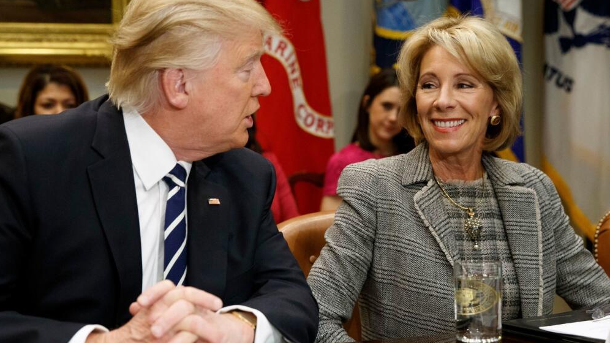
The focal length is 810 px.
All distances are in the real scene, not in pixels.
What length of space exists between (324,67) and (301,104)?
0.82 ft

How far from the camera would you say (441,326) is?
2025mm

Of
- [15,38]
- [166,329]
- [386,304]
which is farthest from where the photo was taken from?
[15,38]

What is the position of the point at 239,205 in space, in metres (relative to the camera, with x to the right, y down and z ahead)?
(-0.14, 0.07, 1.74)

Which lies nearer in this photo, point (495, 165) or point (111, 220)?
point (111, 220)

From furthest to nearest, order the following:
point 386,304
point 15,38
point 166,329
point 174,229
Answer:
1. point 15,38
2. point 386,304
3. point 174,229
4. point 166,329

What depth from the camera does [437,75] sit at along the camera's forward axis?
222 cm

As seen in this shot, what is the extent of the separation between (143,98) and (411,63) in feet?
2.98

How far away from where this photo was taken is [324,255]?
2033 mm

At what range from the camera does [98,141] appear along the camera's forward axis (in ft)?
5.15

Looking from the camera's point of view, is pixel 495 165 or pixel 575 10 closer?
pixel 495 165

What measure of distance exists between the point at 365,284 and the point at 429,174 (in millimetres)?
337

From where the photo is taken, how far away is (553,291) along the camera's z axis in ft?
7.01

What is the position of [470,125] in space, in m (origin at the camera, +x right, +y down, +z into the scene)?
(0.45, -0.13, 2.22)

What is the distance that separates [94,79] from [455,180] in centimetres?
268

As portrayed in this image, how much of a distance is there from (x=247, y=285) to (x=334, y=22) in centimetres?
336

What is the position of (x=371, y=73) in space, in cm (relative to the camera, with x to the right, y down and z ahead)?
(38, -56, 467)

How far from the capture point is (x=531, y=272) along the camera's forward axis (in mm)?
2089

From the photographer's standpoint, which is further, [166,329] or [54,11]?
[54,11]

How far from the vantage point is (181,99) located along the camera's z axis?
5.41ft

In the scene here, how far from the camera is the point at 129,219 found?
153 cm

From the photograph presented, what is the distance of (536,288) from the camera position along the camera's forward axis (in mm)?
2077

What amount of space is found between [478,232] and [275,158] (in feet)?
7.48
